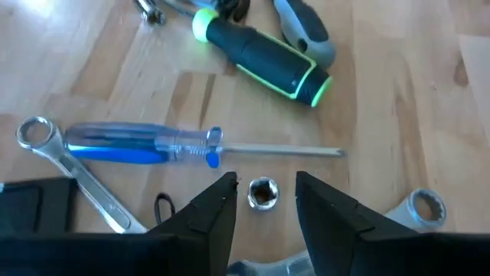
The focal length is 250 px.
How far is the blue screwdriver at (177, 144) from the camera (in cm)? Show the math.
Actual size ≈ 17.0 cm
Edge pixels: (64, 139), (345, 153)
Apparent size = √((345 − 64)² + (153 − 139)²) = 281 px
Depth = focal length × actual size / apparent size = 250 × 17.0 / 281 = 15.1 cm
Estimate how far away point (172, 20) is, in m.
0.206
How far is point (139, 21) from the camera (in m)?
0.205
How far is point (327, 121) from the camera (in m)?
0.172
